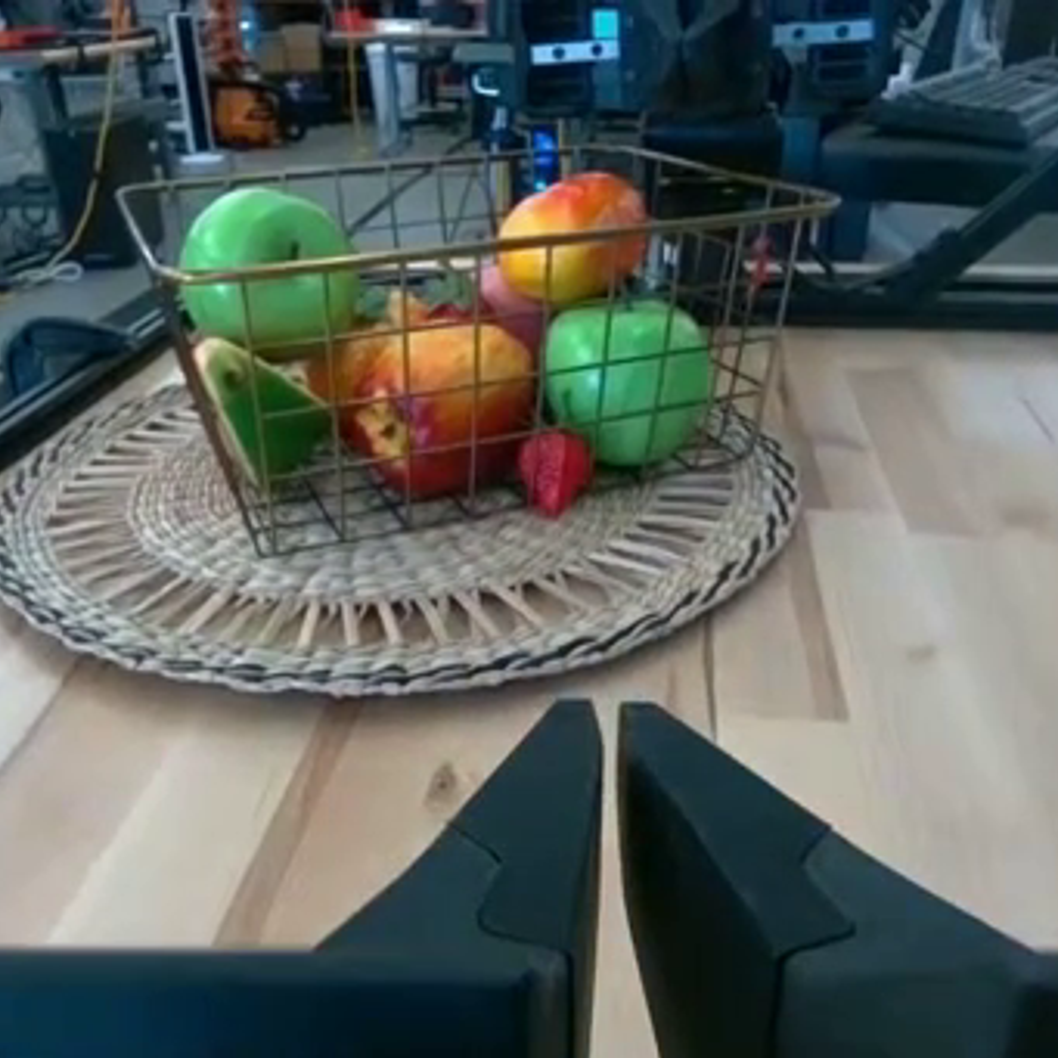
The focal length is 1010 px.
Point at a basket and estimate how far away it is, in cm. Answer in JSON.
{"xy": [435, 339], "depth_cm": 35.8}
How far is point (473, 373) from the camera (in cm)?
35.7
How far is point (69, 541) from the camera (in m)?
0.358
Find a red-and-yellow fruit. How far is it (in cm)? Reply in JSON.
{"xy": [566, 274], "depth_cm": 36.6}
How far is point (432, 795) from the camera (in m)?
0.265
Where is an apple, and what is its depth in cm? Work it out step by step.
Pixel: (628, 373)
Edge pixels: (544, 384), (708, 384)
Size in the image = 708 - 544 = 164 px
Physical size ≈ 6.1 cm
Distance = focal length × physical size / size in the image = 1010 × 6.1 / 164 = 37.6 cm
